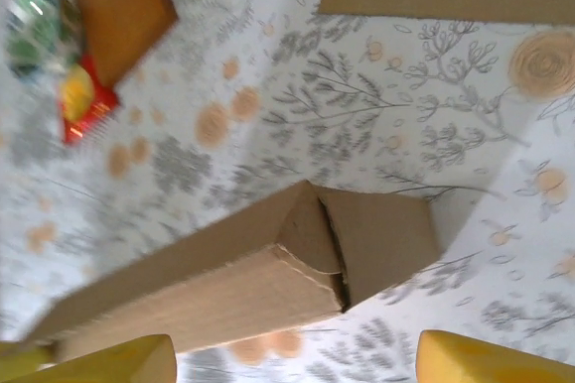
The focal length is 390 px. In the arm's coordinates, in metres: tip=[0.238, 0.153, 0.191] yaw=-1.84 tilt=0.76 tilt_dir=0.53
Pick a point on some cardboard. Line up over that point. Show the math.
Cardboard: at (312, 250)
Going straight down, the gripper lands at: (455, 275)
Offset right in the image ~ -0.013 m
Offset up in the image ~ 0.023 m
Image right, in the arm's axes = (cos(yaw), sin(yaw)) = (cos(-1.84), sin(-1.84)) = (-0.266, -0.964)
Image up, in the arm's axes = (-sin(yaw), cos(yaw)) = (0.964, -0.266)
Move = offset right * image right + offset up * image up = -0.013 * (-0.266, -0.964) + 0.023 * (0.964, -0.266) = (0.026, 0.006) m
Target = tip + move = (0.238, 0.153) + (0.026, 0.006) = (0.264, 0.159) m
Length of the move = sqrt(0.026**2 + 0.006**2) = 0.027 m
Lined up already (within 0.02 m)? 0.027 >= 0.02, so no
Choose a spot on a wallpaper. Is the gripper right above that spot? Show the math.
Wallpaper: at (263, 95)
Going straight down, the gripper lands at: (455, 275)
Offset right in the image ~ -0.145 m
Offset up in the image ~ 0.143 m
Image right, in the arm's axes = (cos(yaw), sin(yaw)) = (cos(-1.84), sin(-1.84)) = (-0.266, -0.964)
Image up, in the arm's axes = (-sin(yaw), cos(yaw)) = (0.964, -0.266)
Move = offset right * image right + offset up * image up = -0.145 * (-0.266, -0.964) + 0.143 * (0.964, -0.266) = (0.176, 0.102) m
Target = tip + move = (0.238, 0.153) + (0.176, 0.102) = (0.414, 0.255) m
Length of the move = sqrt(0.176**2 + 0.102**2) = 0.203 m
Lined up (within 0.02 m)? 0.203 >= 0.02, so no
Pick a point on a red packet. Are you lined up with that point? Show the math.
Red packet: at (86, 103)
Going straight down, the gripper lands at: (455, 275)
Offset right in the image ~ -0.385 m
Offset up in the image ~ 0.179 m
Image right, in the arm's axes = (cos(yaw), sin(yaw)) = (cos(-1.84), sin(-1.84)) = (-0.266, -0.964)
Image up, in the arm's axes = (-sin(yaw), cos(yaw)) = (0.964, -0.266)
Move = offset right * image right + offset up * image up = -0.385 * (-0.266, -0.964) + 0.179 * (0.964, -0.266) = (0.275, 0.324) m
Target = tip + move = (0.238, 0.153) + (0.275, 0.324) = (0.513, 0.477) m
Length of the move = sqrt(0.275**2 + 0.324**2) = 0.425 m
Lined up (within 0.02 m)? 0.425 >= 0.02, so no
